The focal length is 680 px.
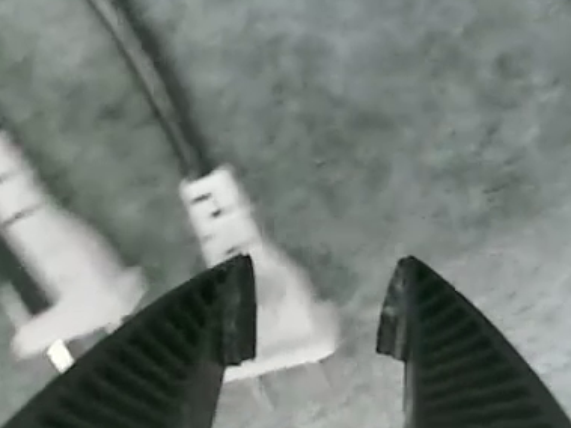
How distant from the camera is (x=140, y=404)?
0.094 m

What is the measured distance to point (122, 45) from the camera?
14.7cm

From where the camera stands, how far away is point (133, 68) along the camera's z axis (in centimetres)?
15.0

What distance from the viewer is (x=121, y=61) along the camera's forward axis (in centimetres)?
14.9

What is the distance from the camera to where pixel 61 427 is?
88 mm
